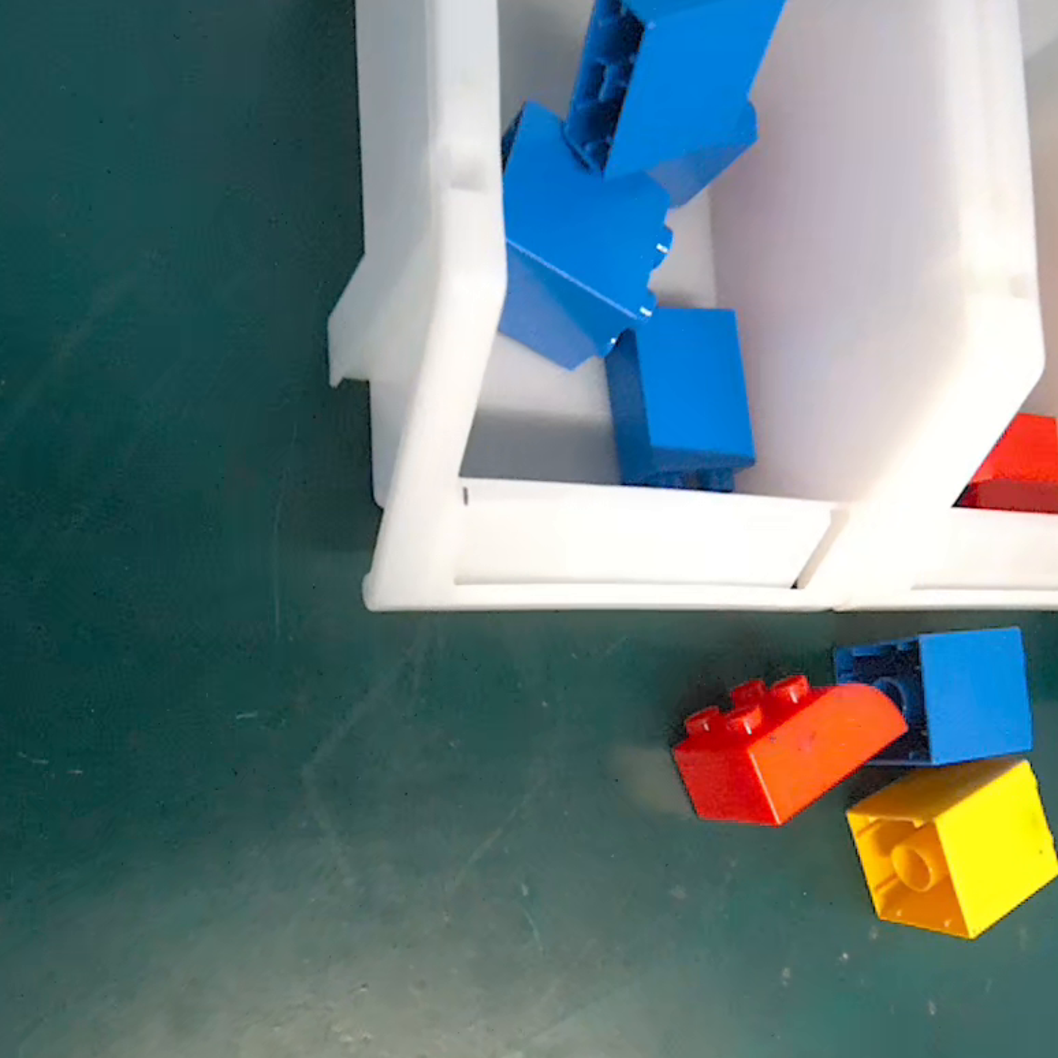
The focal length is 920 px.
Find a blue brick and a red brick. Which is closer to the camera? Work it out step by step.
Blue brick: at (945, 693), depth ≈ 23.8 cm
Red brick: at (774, 748), depth ≈ 21.4 cm
Compare the depths: 21.4 < 23.8
Closer to the camera: red brick
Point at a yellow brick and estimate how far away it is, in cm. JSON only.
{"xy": [958, 848], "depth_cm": 23.7}
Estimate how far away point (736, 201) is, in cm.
24.3
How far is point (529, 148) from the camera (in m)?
0.196
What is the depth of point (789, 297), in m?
0.228
